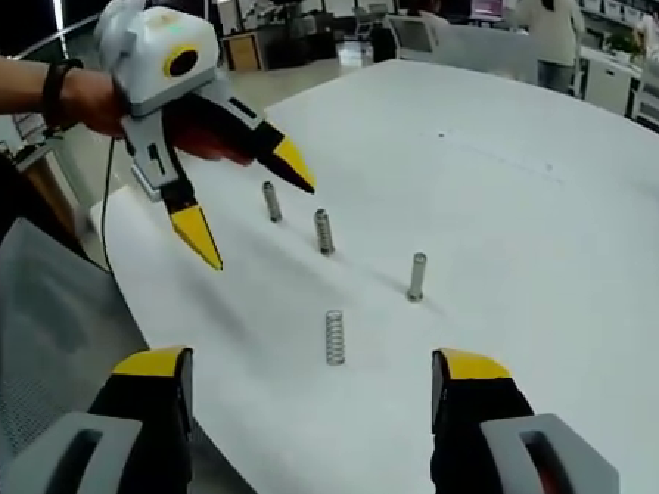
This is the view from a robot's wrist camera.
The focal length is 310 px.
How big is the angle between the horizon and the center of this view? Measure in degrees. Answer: 44
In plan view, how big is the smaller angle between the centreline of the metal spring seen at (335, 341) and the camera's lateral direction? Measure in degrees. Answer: 90
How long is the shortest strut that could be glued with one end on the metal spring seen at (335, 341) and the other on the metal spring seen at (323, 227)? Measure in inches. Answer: 3.2
